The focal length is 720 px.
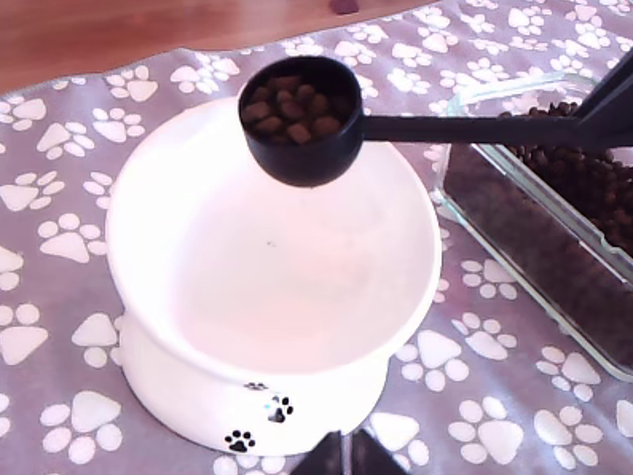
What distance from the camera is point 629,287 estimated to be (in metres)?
0.320

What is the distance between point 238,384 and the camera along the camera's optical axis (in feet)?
0.824

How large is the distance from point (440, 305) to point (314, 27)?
299mm

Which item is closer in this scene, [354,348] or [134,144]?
[354,348]

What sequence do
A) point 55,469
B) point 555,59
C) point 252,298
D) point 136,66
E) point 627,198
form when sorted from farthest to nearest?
point 555,59 > point 136,66 > point 627,198 > point 252,298 > point 55,469

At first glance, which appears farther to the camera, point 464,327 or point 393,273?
point 464,327

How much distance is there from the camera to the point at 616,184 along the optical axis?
0.411 metres

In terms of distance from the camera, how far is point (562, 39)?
64.3 cm

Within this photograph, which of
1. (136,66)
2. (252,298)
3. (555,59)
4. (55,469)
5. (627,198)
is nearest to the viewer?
(55,469)

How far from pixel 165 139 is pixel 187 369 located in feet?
0.306

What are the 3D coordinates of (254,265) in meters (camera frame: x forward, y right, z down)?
(0.310, -0.027, 0.012)

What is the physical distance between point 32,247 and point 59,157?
0.072m

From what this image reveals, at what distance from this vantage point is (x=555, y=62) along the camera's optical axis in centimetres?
60.7

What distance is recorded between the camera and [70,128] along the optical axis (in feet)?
1.377

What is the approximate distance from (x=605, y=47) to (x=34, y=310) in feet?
1.758

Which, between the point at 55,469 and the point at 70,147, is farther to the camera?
the point at 70,147

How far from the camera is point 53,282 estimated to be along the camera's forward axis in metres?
0.333

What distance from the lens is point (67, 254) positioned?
13.69 inches

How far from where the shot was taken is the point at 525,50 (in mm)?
615

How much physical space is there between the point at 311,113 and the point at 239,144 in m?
0.060

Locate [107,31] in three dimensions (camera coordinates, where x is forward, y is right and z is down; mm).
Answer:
(519, -145, -143)

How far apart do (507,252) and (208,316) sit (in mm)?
182

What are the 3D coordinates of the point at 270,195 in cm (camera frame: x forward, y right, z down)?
(32.3, -2.1, -1.9)
